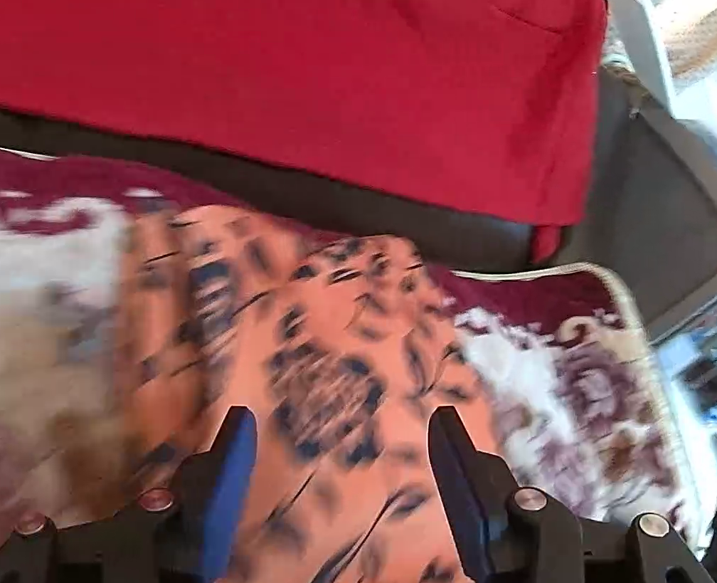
How far from the camera would you say the surface at [199, 316] is?
[1] 30.6 cm
[2] 19.9 cm
=> [2]
the camera and the surface at [217, 474] more than 7 cm apart?
[1] No
[2] Yes
=> [2]
At what distance from the camera does the surface at [19, 114] appear?
[1] 6.7 cm
[2] 10.7 cm
[3] 17.1 cm
[4] 27.3 cm
=> [4]
I want to know how far the surface at [172, 197] is from the camera.
[1] 32.4 cm
[2] 65.2 cm
[3] 131.5 cm
=> [1]
